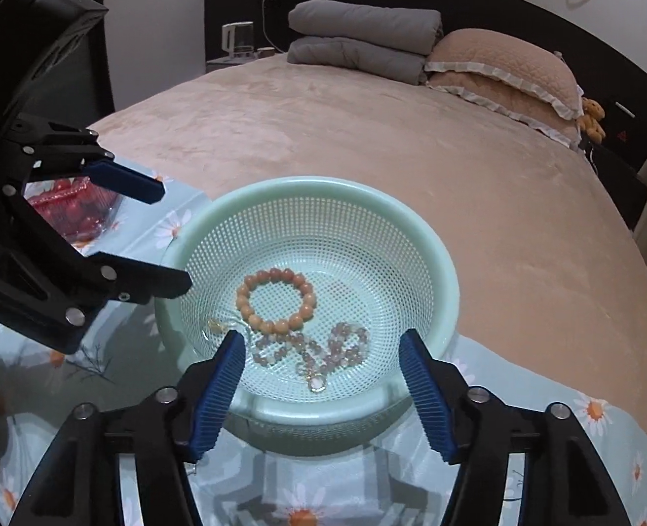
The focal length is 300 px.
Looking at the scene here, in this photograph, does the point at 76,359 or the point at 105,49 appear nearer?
the point at 76,359

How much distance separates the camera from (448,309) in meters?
0.179

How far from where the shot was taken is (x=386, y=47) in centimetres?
97.4

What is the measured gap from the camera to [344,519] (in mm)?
149

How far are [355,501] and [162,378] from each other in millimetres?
172

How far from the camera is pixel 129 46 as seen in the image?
1.209m

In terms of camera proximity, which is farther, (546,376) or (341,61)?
(341,61)

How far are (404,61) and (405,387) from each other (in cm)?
122.5

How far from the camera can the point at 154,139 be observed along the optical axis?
1.636 ft

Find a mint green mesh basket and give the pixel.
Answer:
(442, 272)

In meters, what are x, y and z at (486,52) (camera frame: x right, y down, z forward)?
(0.634, -0.807, 0.832)

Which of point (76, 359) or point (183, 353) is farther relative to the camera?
point (76, 359)

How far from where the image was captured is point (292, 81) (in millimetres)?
813

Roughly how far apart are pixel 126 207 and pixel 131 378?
0.241m

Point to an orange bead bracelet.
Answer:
[276, 299]

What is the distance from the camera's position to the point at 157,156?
1.440 ft

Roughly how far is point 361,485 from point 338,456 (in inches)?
1.10

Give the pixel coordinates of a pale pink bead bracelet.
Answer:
[319, 343]

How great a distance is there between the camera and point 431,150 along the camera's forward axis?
1.718ft

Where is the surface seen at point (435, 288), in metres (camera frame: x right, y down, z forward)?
(0.079, 0.018, 0.204)
